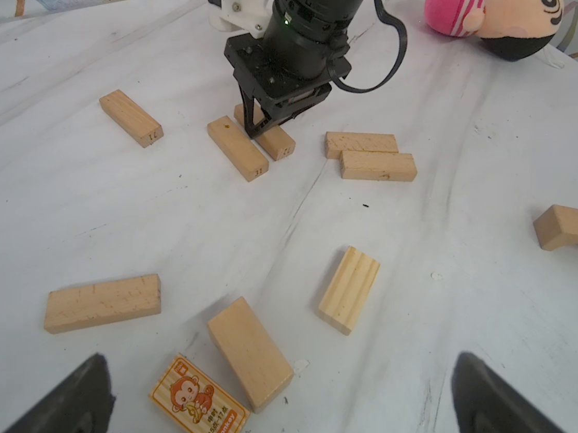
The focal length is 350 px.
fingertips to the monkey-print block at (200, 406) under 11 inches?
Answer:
Yes
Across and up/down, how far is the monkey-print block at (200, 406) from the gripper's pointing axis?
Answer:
Left 2.0 inches / down 5.1 inches
